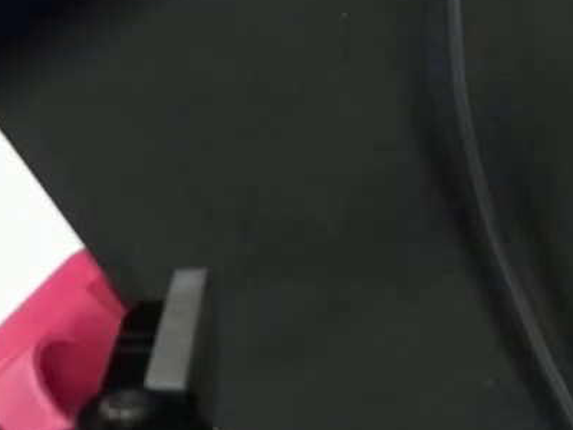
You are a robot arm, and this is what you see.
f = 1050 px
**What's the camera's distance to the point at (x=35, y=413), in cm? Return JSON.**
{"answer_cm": 20.3}

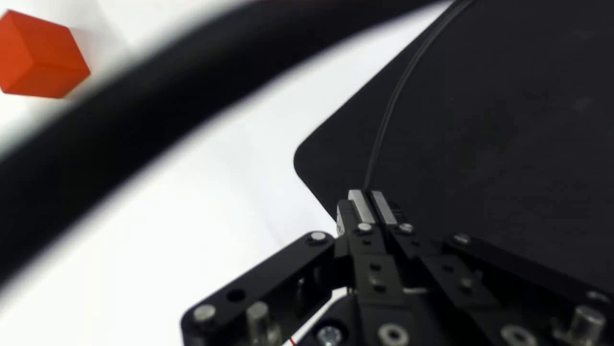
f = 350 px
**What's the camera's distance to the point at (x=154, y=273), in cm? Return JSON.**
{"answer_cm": 35.3}

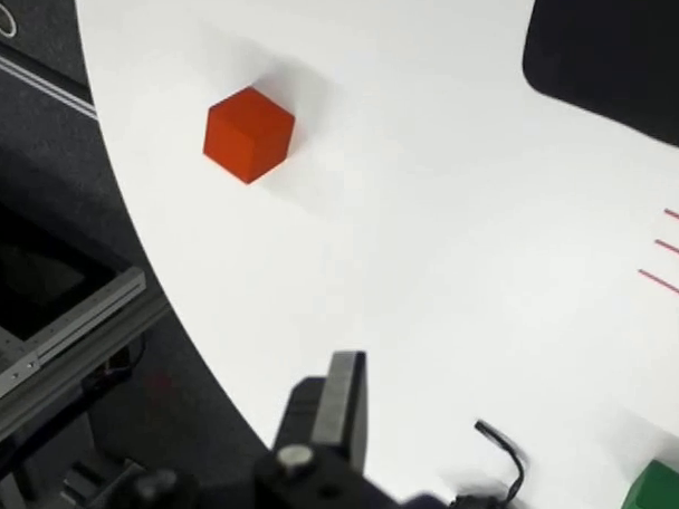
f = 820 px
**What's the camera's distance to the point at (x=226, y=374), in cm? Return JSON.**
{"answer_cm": 104.9}

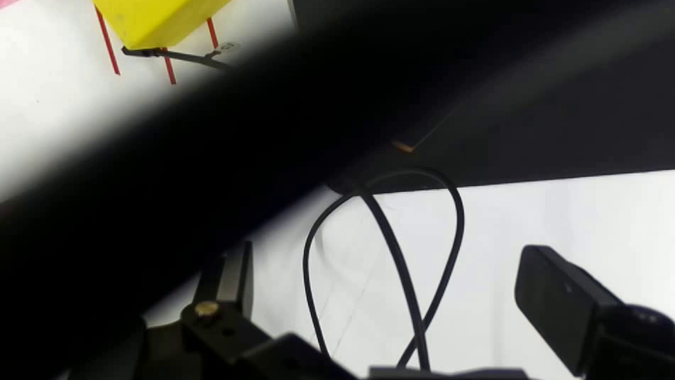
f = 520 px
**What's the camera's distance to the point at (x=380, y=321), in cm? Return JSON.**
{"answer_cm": 32.1}

